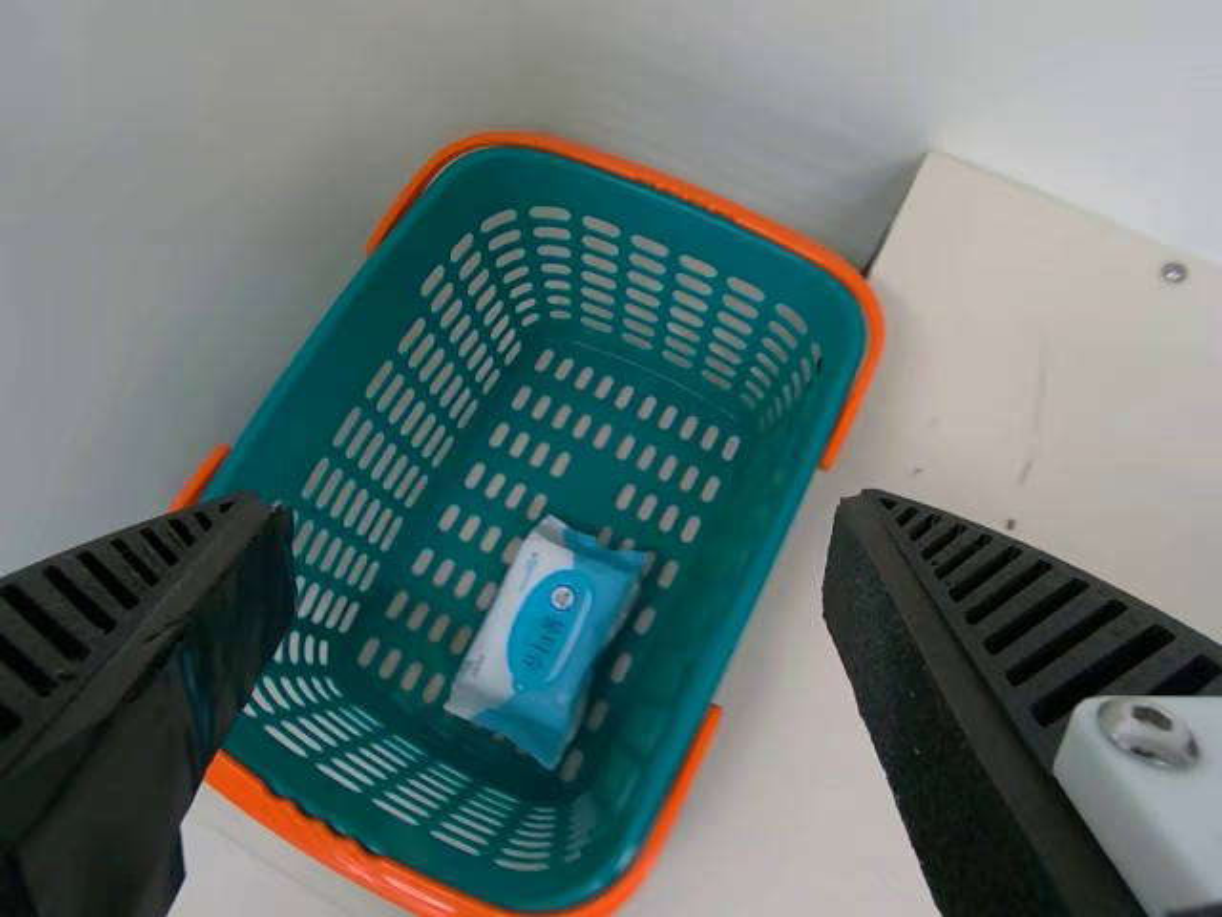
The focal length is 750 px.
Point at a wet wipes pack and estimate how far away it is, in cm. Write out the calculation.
Pixel: (545, 640)
Opposite edges: (500, 737), (592, 537)
Apparent size = √((592 − 500)² + (737 − 537)²) = 220 px
Physical size ≈ 14.4 cm
Depth = focal length × physical size ÷ apparent size = 750 × 14.4 ÷ 220 = 49.1 cm
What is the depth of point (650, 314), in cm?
54.1
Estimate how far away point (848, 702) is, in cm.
38.3
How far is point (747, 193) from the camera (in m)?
0.61
